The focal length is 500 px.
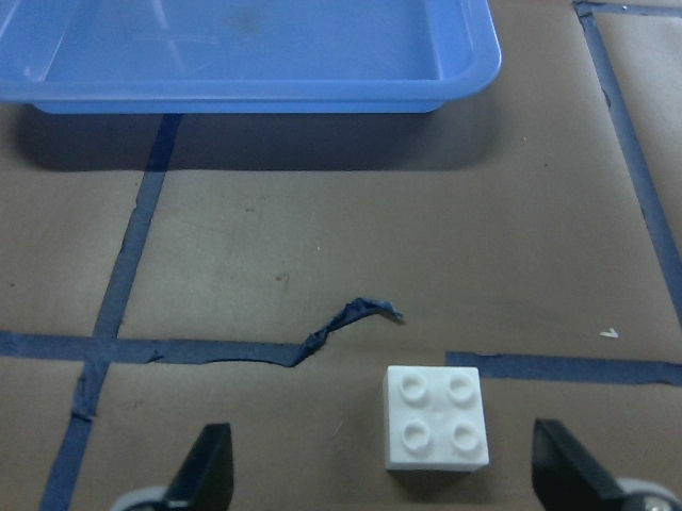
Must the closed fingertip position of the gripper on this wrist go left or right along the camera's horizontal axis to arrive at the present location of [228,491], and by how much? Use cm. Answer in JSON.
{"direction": "left", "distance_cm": 4.5}

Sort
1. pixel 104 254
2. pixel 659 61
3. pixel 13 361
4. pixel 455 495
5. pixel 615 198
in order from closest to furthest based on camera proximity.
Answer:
pixel 455 495, pixel 13 361, pixel 104 254, pixel 615 198, pixel 659 61

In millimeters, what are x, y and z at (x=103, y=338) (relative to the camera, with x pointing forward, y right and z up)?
(198, -96, -33)

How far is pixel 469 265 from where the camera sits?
21.8cm

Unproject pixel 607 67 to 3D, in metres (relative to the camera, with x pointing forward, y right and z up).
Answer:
(0.288, 0.154, 0.110)

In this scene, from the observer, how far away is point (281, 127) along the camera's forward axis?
257 millimetres

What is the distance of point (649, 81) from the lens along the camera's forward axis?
0.928ft

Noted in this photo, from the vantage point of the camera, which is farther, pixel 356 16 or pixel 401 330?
pixel 356 16

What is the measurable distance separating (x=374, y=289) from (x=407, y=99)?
8.8cm

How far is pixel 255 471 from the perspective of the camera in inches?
6.87

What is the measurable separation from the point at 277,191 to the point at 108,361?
104mm

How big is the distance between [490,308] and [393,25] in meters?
0.191

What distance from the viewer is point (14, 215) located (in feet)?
0.746

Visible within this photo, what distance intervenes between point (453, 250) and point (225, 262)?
0.333ft

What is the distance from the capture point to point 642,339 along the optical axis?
20.2 centimetres

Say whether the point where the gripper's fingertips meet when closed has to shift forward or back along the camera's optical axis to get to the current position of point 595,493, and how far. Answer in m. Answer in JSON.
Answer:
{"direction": "back", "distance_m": 0.050}

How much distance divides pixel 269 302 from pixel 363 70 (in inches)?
5.94

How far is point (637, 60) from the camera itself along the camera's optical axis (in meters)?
0.293

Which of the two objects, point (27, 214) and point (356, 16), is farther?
point (356, 16)

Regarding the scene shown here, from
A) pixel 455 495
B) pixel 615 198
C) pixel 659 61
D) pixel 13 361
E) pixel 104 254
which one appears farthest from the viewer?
pixel 659 61

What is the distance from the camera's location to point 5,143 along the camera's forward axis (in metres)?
0.249

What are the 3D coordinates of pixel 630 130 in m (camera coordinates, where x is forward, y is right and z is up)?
(0.263, 0.153, 0.067)

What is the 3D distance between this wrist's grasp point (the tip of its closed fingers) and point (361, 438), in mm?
24

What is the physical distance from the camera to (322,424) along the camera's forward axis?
18.3cm

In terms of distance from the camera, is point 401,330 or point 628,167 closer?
point 401,330

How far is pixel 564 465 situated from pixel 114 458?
0.484 ft

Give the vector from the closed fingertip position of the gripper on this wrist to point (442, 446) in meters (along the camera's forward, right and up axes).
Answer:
(0.001, 0.021, -0.005)
